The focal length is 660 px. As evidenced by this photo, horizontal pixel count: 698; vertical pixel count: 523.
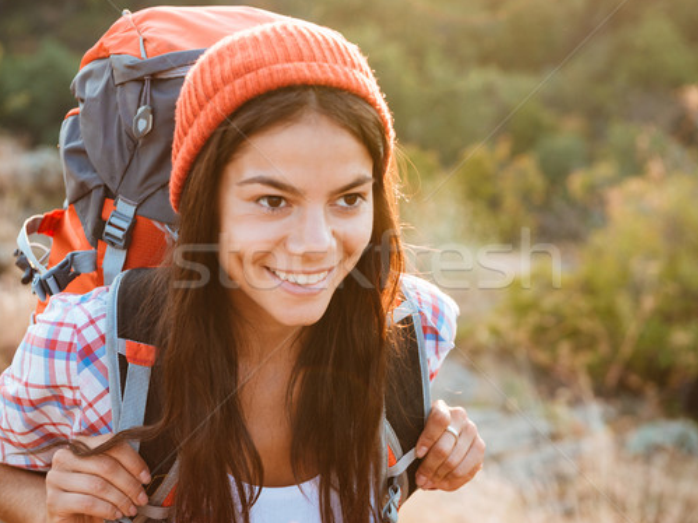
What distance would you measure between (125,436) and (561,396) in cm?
451

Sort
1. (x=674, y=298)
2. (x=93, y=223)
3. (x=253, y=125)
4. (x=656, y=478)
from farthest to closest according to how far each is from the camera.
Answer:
1. (x=674, y=298)
2. (x=656, y=478)
3. (x=93, y=223)
4. (x=253, y=125)

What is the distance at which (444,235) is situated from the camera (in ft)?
24.7

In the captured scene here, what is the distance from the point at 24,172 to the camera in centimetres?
803

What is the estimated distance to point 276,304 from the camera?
4.38 ft

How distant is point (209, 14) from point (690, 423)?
481cm

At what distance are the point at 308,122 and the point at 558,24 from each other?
25.9 meters

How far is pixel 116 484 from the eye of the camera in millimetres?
1241

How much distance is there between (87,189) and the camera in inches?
58.7

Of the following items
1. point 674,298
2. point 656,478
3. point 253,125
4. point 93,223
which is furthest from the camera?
point 674,298

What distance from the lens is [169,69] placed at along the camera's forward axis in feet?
4.78

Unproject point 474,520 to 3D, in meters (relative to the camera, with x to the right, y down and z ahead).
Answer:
(0.58, 1.19, 3.04)

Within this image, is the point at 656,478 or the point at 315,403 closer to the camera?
the point at 315,403

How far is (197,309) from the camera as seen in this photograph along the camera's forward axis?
4.54 feet

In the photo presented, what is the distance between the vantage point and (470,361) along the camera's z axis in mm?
5504

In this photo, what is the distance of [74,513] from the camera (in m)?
1.28

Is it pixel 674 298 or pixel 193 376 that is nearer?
pixel 193 376

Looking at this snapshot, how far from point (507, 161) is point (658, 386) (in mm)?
10421

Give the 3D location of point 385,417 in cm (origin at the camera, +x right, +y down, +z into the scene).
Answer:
(8, 35, 147)

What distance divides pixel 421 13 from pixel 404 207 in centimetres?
1727

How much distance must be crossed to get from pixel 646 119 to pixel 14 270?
19.4 metres

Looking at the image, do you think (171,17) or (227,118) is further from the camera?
(171,17)

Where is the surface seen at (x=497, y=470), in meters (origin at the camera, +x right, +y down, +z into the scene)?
(0.88, 1.24, 3.93)
